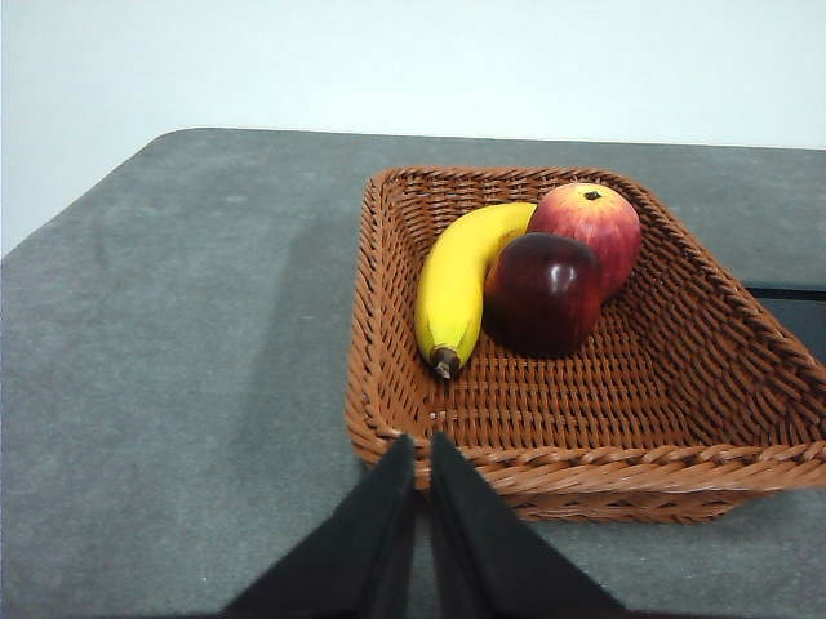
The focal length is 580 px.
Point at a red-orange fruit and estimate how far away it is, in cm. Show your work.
Location: (591, 222)
Edges: (553, 192), (631, 267)
Size in the image = sqrt((631 - 553)**2 + (267 - 192)**2) = 108 px
Actual size ~ 6.6 cm
Distance from the camera = focal length * actual size / size in the image = 580 * 6.6 / 108 = 35.4 cm
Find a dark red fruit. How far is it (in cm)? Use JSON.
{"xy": [543, 293], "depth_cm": 30.8}
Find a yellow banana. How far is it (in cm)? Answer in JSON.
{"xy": [461, 277], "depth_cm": 32.9}
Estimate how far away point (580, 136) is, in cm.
73.6
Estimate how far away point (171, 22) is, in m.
0.647
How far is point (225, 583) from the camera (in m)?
0.226
